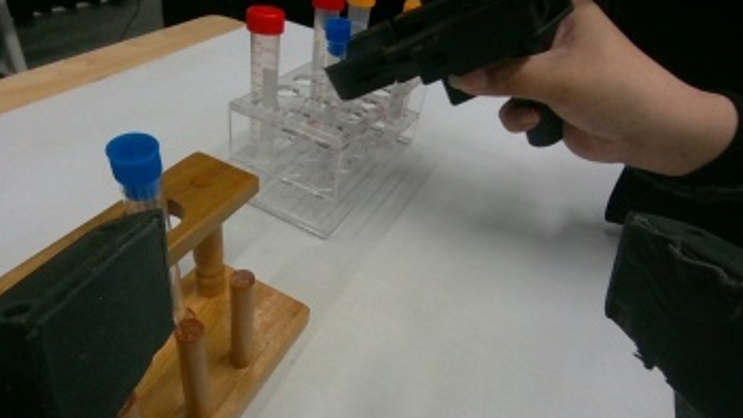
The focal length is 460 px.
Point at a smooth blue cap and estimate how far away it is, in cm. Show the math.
Pixel: (132, 149)
Endpoints: (129, 135), (145, 198)
Apparent size = √((145 − 129)² + (198 − 135)²) = 65 px
Physical size ≈ 2.2 cm
Depth = focal length × physical size ÷ apparent size = 460 × 2.2 ÷ 65 = 15.6 cm
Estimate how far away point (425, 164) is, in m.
0.393
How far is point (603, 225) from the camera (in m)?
0.356
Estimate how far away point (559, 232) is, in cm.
34.3
